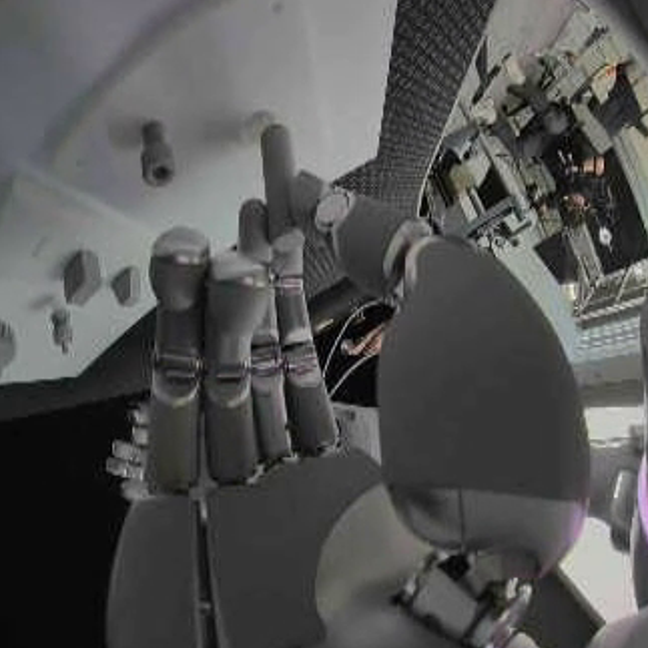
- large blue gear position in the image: large blue gear not found
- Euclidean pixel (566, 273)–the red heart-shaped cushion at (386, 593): not found
